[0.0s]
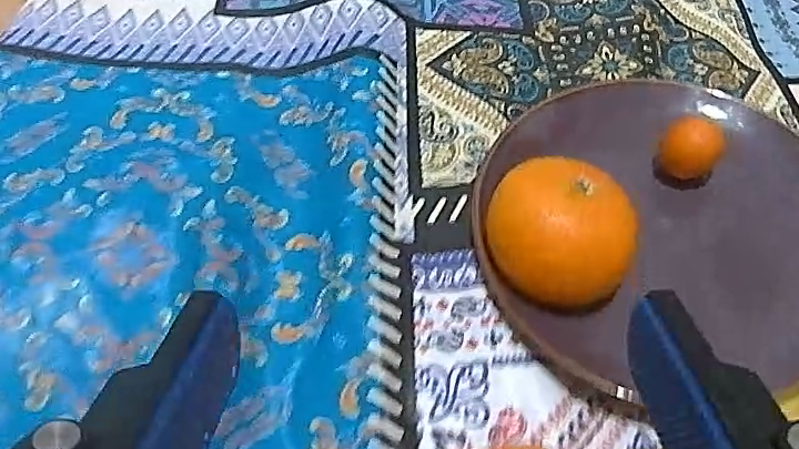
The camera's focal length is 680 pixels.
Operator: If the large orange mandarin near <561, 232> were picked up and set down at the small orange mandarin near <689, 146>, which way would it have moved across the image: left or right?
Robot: right
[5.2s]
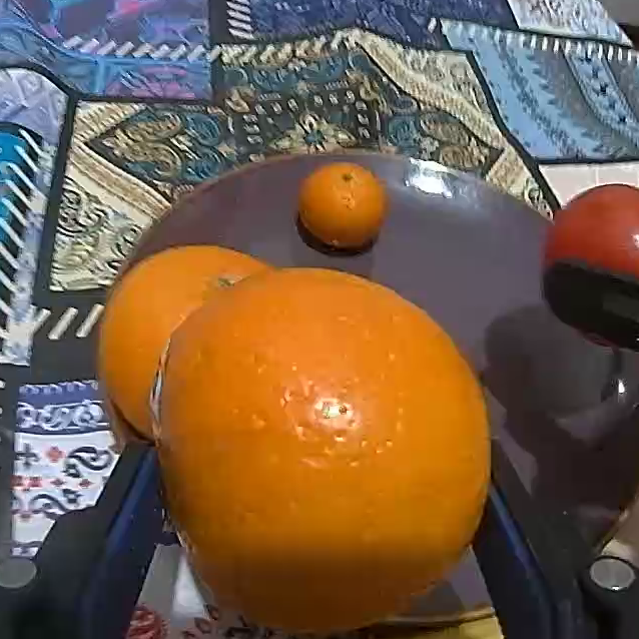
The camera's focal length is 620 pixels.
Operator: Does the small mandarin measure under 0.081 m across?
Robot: yes
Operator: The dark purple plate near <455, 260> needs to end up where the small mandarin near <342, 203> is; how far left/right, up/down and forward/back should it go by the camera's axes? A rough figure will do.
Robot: left: 0.05 m / up: 0.02 m / back: 0.02 m
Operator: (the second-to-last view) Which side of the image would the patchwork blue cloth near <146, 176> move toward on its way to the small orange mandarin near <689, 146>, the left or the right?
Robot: right
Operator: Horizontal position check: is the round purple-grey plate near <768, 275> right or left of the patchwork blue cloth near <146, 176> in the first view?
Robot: right
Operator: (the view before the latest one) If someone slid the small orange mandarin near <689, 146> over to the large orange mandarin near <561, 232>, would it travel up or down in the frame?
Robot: down
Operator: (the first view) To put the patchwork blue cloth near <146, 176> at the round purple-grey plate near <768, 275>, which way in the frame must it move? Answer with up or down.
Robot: down
